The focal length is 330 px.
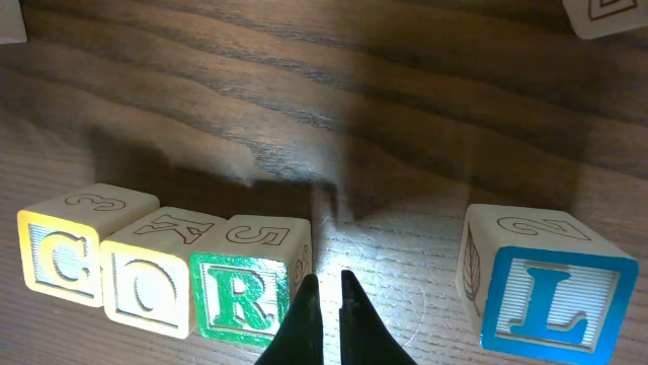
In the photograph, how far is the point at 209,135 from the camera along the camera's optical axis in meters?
0.116

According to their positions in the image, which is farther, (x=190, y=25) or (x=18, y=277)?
(x=18, y=277)

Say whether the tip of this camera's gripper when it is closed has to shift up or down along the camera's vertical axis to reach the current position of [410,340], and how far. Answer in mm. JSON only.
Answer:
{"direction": "down", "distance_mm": 25}

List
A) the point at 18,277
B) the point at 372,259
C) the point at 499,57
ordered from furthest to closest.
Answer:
the point at 18,277 → the point at 372,259 → the point at 499,57

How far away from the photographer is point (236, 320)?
0.097m

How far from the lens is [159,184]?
4.92 inches

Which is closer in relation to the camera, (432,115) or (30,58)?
(432,115)

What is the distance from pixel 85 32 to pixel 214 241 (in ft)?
0.290

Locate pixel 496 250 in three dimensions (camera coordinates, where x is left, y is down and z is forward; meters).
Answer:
(-0.042, 0.017, 0.078)

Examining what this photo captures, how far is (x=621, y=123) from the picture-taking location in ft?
0.300

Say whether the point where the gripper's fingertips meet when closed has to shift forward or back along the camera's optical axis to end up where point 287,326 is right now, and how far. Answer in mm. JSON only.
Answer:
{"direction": "back", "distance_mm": 30}

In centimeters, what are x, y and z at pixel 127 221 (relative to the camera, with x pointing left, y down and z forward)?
(6.5, 1.4, 11.0)

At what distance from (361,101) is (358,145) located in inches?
0.54

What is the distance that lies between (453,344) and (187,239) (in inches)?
3.96

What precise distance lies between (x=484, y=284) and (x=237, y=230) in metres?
0.074

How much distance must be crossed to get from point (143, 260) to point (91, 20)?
8.5 cm

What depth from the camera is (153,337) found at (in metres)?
0.147

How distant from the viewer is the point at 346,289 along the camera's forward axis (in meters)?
0.082

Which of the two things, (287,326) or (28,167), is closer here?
(287,326)

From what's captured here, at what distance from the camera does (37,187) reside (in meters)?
0.137

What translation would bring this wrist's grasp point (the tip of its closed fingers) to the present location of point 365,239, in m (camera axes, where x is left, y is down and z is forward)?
(-0.016, -0.014, 0.020)

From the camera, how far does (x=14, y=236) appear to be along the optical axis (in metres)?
0.147

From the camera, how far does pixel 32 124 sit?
129 millimetres

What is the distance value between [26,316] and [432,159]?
7.91 inches

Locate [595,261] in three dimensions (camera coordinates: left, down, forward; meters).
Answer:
(-0.062, 0.018, 0.073)

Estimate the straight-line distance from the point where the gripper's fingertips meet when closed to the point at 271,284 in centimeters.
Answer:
1.5

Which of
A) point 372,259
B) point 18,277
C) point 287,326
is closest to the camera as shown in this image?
point 287,326
